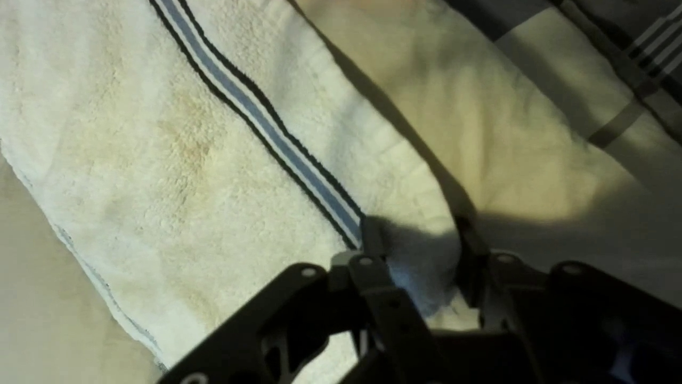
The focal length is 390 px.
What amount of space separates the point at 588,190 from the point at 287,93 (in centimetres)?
12.6

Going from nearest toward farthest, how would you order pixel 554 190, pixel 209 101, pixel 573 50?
pixel 554 190, pixel 209 101, pixel 573 50

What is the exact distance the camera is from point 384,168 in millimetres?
155

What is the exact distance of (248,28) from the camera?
0.169 m

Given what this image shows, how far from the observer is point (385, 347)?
0.270 feet

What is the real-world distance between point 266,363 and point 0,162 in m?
0.551

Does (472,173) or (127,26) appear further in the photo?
(127,26)

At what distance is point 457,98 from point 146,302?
245mm

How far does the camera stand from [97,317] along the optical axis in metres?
0.436

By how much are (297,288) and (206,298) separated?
14.5 cm

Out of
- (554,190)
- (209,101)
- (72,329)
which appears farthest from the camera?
(72,329)

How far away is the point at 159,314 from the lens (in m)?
0.270

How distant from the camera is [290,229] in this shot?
18.5 cm

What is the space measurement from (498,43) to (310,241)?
6.17 inches

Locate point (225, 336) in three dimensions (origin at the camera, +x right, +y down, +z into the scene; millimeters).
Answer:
(-28, 33, 92)

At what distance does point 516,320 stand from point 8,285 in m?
0.559

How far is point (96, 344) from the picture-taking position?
435 mm

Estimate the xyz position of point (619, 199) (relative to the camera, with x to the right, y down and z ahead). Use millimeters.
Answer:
(107, 2, 152)

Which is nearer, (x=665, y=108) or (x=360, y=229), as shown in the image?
(x=360, y=229)

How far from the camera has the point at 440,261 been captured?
5.92 inches

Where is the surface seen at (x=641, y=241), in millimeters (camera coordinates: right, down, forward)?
(113, 18, 148)

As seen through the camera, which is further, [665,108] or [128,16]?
[665,108]

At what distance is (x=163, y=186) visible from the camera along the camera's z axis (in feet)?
0.704
